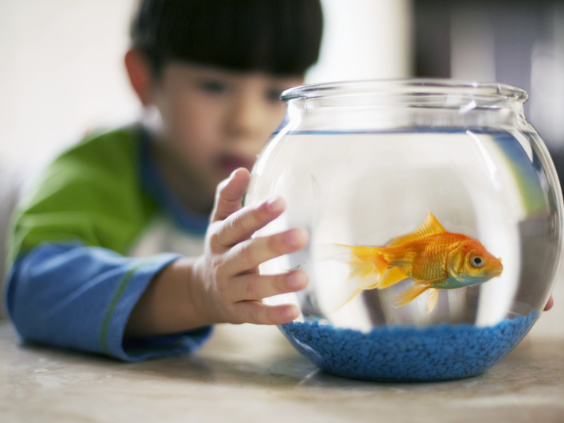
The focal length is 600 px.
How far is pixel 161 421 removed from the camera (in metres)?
0.41

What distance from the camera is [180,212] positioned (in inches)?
51.9

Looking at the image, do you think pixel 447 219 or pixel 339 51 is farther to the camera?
pixel 339 51

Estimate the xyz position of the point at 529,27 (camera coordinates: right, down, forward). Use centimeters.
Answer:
(155, -116, 377)

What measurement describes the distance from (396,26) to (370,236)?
145 inches

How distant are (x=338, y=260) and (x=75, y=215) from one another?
63 centimetres

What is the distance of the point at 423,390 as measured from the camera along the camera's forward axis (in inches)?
18.6

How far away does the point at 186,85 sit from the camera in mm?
1189

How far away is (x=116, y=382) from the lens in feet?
1.73

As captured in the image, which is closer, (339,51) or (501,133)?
(501,133)

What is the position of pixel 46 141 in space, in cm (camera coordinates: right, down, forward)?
(-100, -30, 256)

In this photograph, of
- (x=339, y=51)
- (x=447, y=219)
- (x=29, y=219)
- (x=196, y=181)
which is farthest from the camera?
(x=339, y=51)

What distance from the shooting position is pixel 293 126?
0.54 meters

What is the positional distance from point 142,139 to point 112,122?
130cm

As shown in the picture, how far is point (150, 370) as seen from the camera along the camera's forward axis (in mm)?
572

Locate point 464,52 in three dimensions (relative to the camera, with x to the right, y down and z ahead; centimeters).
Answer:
(117, -102, 386)

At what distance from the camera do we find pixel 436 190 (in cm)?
45

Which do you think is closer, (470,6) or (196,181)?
(196,181)

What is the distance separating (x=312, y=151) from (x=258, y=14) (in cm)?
72

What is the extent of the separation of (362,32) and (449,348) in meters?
3.43

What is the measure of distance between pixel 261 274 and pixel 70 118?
2336 millimetres

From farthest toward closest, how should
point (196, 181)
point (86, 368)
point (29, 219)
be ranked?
point (196, 181) → point (29, 219) → point (86, 368)

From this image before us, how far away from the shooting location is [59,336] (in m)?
0.69
